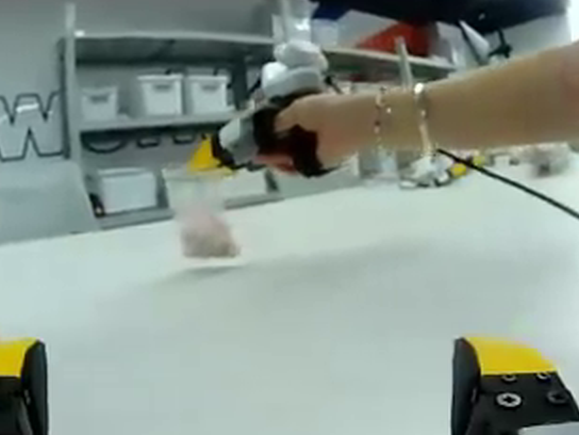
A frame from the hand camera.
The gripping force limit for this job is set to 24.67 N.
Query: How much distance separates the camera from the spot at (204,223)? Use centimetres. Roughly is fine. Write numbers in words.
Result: forty-six centimetres
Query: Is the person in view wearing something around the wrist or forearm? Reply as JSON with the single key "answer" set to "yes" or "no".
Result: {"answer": "yes"}
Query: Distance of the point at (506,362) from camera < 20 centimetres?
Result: yes
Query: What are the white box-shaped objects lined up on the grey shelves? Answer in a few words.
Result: Storage bins
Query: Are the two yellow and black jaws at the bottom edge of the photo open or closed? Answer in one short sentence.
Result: The two jaws are open, with a wide gap between them.
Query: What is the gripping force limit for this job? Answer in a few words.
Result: 24.67 N
